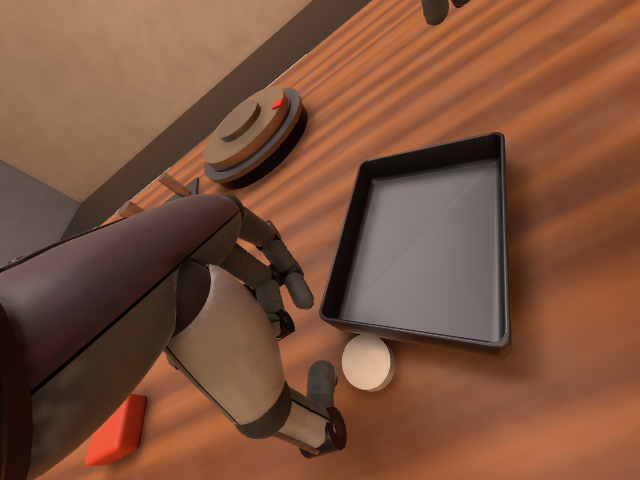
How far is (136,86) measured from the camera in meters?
4.155

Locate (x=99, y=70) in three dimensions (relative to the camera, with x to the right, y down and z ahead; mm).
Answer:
(-3116, -2396, 3923)

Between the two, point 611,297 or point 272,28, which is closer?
point 611,297

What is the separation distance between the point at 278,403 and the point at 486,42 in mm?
411

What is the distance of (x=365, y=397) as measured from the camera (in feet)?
0.622

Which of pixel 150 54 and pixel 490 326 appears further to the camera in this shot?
pixel 150 54

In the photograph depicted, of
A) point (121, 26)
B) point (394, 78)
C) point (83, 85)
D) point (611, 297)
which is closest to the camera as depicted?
point (611, 297)

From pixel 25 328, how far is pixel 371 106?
39.5cm

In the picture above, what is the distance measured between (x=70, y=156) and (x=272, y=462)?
6.184 meters

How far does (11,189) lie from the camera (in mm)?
4267

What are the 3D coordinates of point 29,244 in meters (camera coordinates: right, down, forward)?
(-4.262, 0.066, 4.072)

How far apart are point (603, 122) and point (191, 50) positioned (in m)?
5.096

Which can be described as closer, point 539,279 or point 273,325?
point 273,325

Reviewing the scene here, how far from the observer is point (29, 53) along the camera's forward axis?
363.1 cm

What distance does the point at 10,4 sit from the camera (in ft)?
10.846

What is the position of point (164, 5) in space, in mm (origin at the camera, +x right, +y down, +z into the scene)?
(-2037, -3071, 3635)

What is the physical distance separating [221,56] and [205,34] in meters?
0.314

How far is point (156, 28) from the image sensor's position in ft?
12.365

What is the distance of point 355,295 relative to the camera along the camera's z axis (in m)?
0.231

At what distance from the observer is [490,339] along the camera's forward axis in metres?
0.167

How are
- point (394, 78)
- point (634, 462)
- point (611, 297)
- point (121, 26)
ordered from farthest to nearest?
point (121, 26)
point (394, 78)
point (611, 297)
point (634, 462)

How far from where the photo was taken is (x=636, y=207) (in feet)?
0.544
